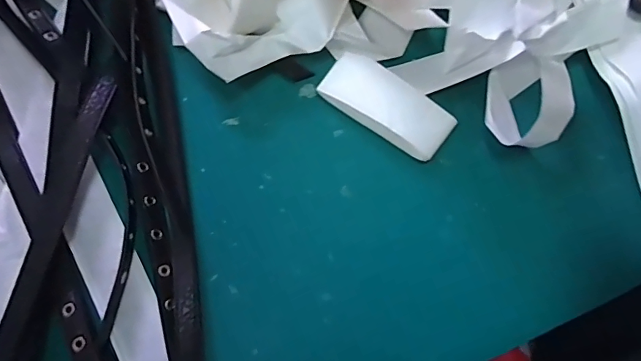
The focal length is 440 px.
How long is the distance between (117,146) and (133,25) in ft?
0.370

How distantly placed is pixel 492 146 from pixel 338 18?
0.181 metres

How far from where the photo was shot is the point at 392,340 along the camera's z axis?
38.1 cm

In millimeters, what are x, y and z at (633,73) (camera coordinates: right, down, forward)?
(279, -95, 390)

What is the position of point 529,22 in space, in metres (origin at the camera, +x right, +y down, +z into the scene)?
(0.177, -0.133, 0.372)

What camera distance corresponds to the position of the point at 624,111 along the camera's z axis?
383mm

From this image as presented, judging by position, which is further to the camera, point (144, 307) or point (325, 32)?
point (325, 32)

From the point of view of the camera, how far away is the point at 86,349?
0.332m

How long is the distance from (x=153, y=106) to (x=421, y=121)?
23.8 centimetres

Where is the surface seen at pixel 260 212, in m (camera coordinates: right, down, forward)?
(-0.052, 0.028, 0.383)

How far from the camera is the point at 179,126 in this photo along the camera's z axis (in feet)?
1.295

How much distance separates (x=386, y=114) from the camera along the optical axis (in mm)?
379

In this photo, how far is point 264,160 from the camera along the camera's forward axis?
39.3 centimetres

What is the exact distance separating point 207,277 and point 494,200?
258 millimetres

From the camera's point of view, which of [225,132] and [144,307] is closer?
[144,307]

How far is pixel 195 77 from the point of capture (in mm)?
407

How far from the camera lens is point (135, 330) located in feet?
1.153

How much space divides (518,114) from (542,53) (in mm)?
55

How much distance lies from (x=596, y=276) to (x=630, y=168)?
0.100m

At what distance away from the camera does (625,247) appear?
384 millimetres
